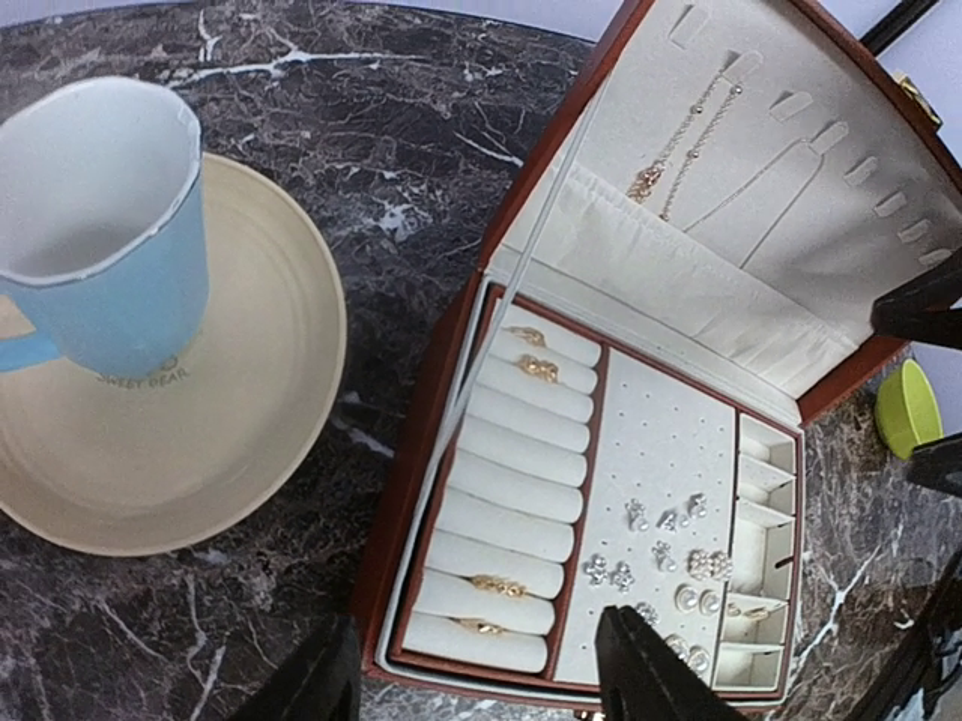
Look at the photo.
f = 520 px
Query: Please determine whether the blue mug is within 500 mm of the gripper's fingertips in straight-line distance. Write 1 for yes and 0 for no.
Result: 1
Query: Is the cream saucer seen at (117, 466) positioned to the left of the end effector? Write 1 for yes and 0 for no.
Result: 1
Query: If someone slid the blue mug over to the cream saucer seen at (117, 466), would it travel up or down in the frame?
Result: Down.
